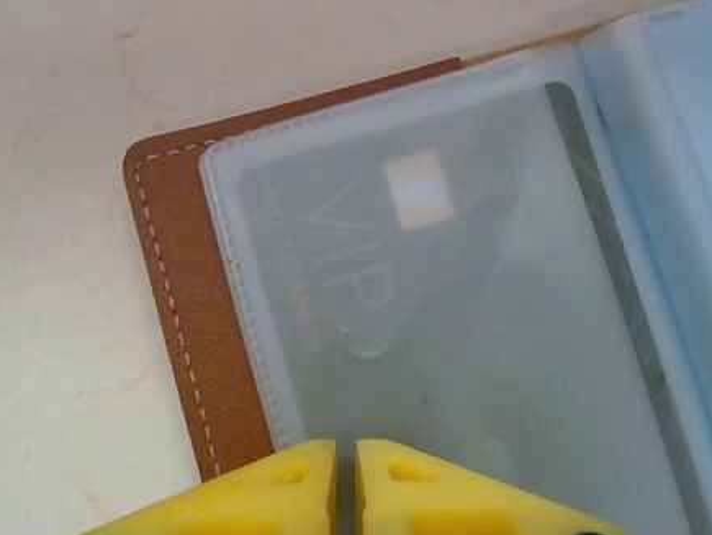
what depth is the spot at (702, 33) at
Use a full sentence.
The range from the camera to the spot at (702, 33) is 10.5 centimetres.
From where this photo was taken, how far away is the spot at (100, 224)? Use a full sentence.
Along the camera's viewing axis, the spot at (100, 224) is 10.8 centimetres out.
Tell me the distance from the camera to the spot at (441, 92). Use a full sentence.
Along the camera's viewing axis, the spot at (441, 92) is 10.2 centimetres out.
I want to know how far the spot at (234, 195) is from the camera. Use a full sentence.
The spot at (234, 195) has a depth from the camera of 10.1 centimetres.
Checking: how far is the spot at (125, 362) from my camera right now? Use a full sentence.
The spot at (125, 362) sits 10.6 centimetres from the camera.
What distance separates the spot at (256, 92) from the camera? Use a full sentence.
Along the camera's viewing axis, the spot at (256, 92) is 11.0 centimetres out.
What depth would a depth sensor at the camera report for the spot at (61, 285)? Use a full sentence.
In camera coordinates, the spot at (61, 285) has a depth of 10.7 centimetres.
